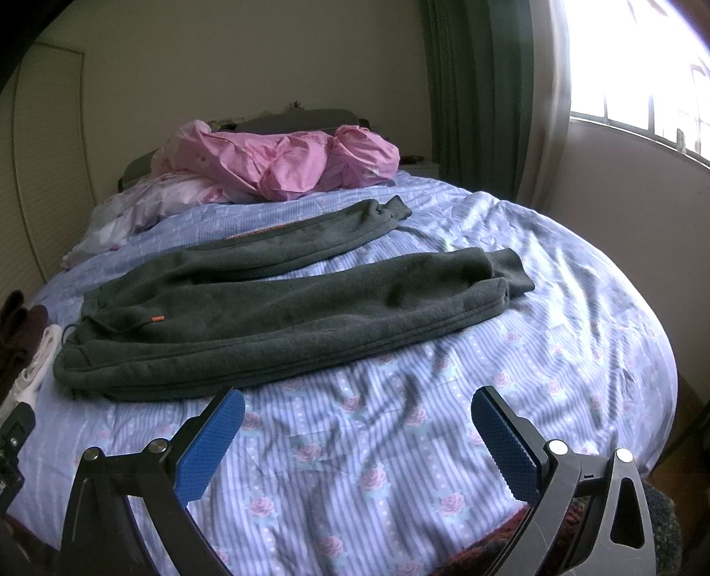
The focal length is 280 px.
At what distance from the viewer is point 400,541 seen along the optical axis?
143 mm

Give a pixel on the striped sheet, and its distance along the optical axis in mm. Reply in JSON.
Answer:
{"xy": [376, 444], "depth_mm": 213}

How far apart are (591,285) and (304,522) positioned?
20.47 inches

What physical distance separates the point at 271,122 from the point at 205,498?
6.838 feet

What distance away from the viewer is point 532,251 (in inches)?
17.95

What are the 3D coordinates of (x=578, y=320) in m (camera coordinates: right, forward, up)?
(0.321, 0.305, -0.041)

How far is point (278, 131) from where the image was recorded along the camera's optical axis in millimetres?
1658

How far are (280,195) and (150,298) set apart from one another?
487mm

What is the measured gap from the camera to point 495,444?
0.261 feet

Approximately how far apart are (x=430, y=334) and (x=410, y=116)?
7.559ft

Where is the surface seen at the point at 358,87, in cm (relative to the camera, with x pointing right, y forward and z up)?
(2.6, 179.4, 158.9)

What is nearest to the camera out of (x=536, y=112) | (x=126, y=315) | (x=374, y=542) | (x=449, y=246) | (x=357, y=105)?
(x=374, y=542)

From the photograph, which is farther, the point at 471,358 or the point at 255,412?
the point at 471,358

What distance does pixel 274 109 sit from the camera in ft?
5.666

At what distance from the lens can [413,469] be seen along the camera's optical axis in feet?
0.628

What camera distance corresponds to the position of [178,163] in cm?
75.7

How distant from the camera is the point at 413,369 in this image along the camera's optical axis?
0.282 metres

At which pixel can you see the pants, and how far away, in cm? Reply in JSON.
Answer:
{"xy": [273, 318], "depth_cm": 32.9}

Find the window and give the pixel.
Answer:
(646, 69)

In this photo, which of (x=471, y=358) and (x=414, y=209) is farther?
(x=414, y=209)
